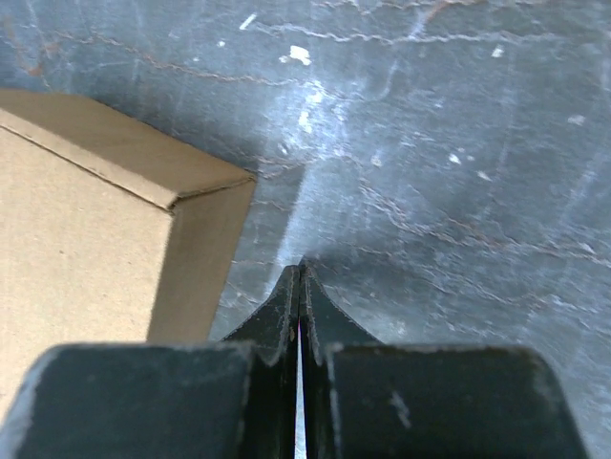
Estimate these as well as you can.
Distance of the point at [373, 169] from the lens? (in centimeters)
13.2 cm
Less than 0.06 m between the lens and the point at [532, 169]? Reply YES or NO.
NO
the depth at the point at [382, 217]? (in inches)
5.4 in
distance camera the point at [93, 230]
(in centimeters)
11.6 cm
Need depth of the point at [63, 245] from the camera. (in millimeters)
123 mm
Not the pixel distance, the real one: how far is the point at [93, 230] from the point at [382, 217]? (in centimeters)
9.7 cm
